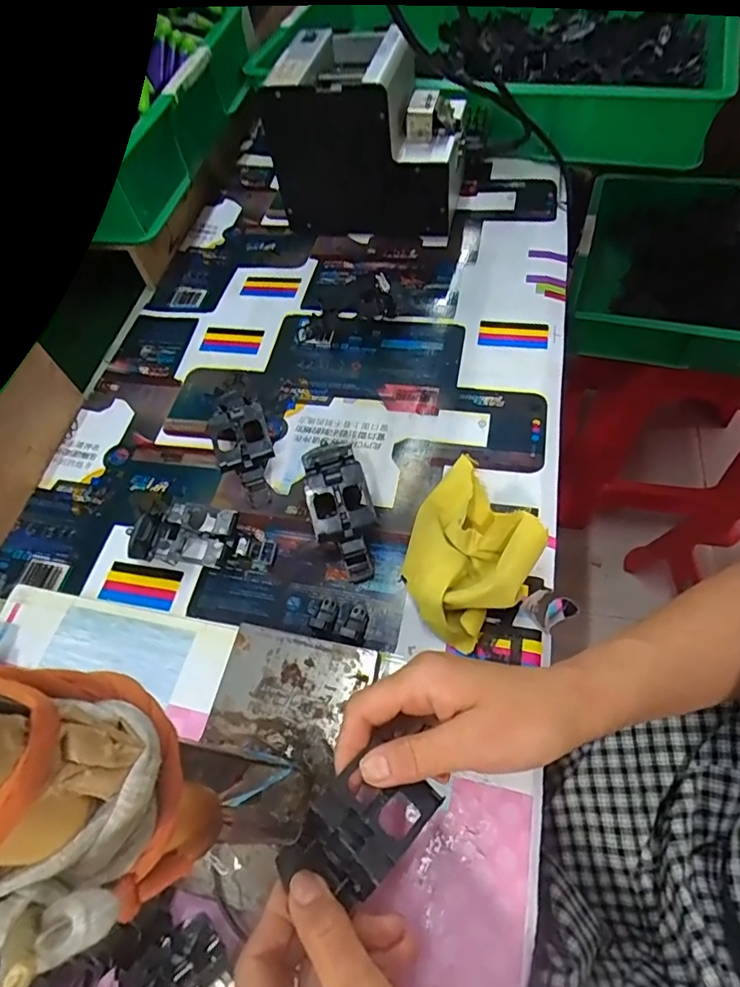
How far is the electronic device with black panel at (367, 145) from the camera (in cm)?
54.3
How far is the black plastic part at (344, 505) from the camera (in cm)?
40.1
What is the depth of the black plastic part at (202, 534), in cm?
39.6
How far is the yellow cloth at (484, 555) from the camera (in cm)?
36.0
